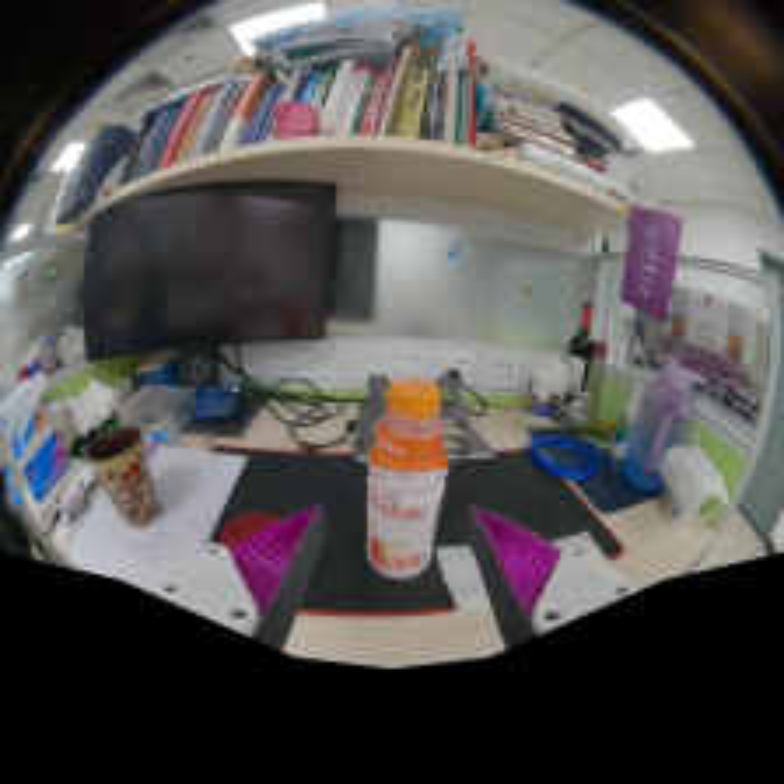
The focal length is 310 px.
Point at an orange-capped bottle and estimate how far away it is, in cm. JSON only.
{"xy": [407, 460], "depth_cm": 20.9}
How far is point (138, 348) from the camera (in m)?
0.44
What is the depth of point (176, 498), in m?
0.30
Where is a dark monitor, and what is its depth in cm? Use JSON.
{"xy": [222, 264], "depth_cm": 46.4}
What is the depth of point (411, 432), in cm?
21.0
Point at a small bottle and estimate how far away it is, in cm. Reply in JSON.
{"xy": [582, 348], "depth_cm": 61.9}
